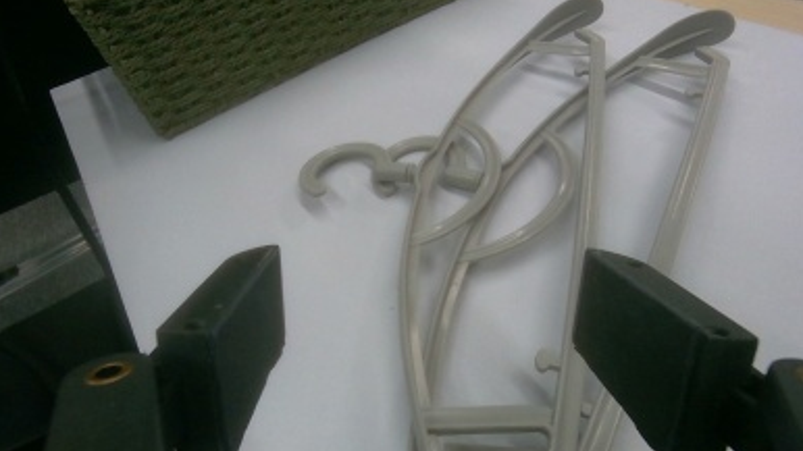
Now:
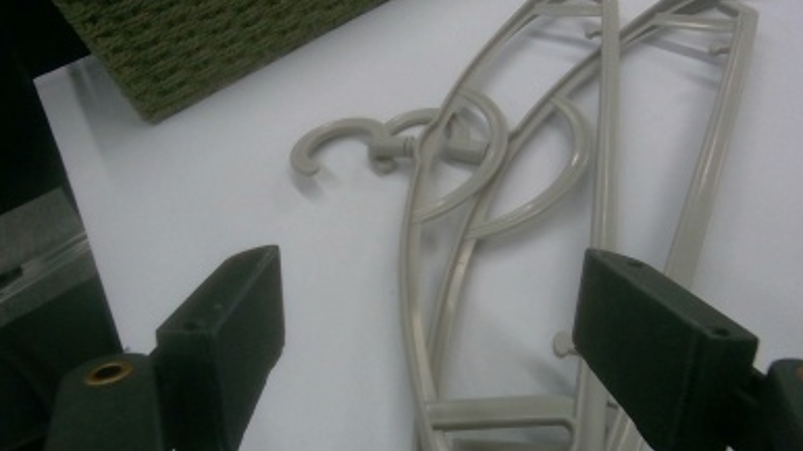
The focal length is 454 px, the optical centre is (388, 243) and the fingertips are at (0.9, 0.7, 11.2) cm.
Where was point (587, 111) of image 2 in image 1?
[573, 144]
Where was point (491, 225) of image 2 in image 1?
[484, 249]
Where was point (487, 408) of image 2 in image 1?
[476, 415]
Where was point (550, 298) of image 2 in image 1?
[535, 317]
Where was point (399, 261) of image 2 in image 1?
[399, 280]
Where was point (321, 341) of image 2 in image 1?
[323, 352]
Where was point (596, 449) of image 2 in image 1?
out of view
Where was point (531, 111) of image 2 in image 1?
[523, 143]
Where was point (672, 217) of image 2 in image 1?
[647, 245]
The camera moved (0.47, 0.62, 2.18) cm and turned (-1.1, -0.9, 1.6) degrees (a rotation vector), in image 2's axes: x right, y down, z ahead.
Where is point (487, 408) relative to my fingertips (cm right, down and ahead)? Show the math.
In image 1: (476, 415)
Lens distortion: small
Corrected for the turn = (476, 415) rotated by (1.1, 0.9, -1.6) degrees = (487, 403)
Shift in y = 403 - 408 = -5 px, too small to triangulate
Depth by eye ≈ 16.2 cm
Right of the camera = (x - centre x) × depth / focal length = (487 - 388) × 16.2 / 454 = 3.5 cm
Down from the camera = (y - centre y) × depth / focal length = (408 - 243) × 16.2 / 454 = 5.9 cm
Offset = (right, down, depth) - fingertips = (3.5, 5.9, 16.2) - (0.9, 0.7, 11.2) = (2.6, 5.2, 5.0) cm
Would closing now pinch that exact spot? no
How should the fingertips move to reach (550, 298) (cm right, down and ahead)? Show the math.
In image 1: (535, 317)
Lens distortion: small
Corrected for the turn = (535, 317) rotated by (1.1, 0.9, -1.6) degrees = (544, 304)
Shift in x = 544 - 550 = -6 px, too small to triangulate
Depth by eye ≈ 20.7 cm
Right of the camera = (x - centre x) × depth / focal length = (550 - 388) × 20.7 / 454 = 7.4 cm
Down from the camera = (y - centre y) × depth / focal length = (298 - 243) × 20.7 / 454 = 2.5 cm
Offset = (right, down, depth) - fingertips = (7.4, 2.5, 20.7) - (0.9, 0.7, 11.2) = (6.5, 1.8, 9.5) cm
Would closing now pinch that exact spot? no
